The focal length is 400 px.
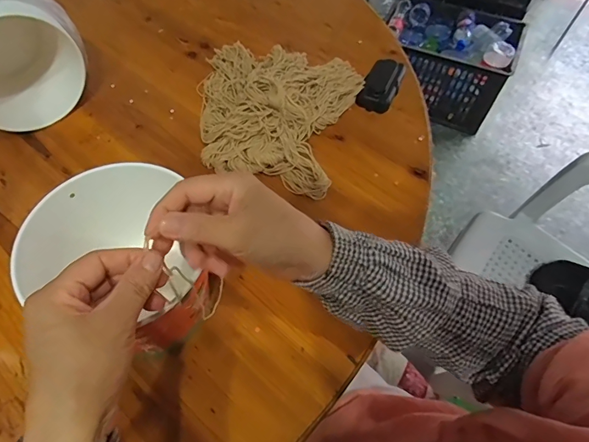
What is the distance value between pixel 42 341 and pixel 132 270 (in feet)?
0.201

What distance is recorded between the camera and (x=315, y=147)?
570 mm

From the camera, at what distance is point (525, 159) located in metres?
1.617

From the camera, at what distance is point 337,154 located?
22.42 inches

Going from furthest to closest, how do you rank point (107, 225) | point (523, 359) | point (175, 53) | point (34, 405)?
point (175, 53), point (107, 225), point (523, 359), point (34, 405)

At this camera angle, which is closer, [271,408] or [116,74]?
[271,408]

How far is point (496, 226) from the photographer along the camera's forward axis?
3.029 ft

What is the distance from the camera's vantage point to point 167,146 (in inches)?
22.22

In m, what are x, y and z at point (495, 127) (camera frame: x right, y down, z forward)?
(0.798, -0.373, 1.697)

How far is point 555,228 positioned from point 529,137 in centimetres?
42.6

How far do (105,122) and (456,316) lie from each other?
1.723ft

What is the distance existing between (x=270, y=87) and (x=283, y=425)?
401mm

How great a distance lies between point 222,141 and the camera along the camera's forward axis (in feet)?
1.704

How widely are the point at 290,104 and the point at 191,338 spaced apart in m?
0.326

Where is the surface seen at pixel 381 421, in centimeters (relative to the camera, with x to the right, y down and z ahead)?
(10.3, 24.3, 50.0)

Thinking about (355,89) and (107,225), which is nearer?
(107,225)

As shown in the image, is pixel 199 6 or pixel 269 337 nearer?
pixel 269 337

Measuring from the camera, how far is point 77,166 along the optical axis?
53.2cm

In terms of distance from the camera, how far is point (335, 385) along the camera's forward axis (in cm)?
40.2

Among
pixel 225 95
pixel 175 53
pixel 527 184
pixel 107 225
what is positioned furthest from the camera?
pixel 527 184

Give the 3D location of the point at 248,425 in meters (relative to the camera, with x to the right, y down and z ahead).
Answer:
(-0.045, 0.194, 0.378)

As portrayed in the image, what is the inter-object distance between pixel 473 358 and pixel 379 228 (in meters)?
0.194

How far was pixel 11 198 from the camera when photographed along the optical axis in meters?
0.499
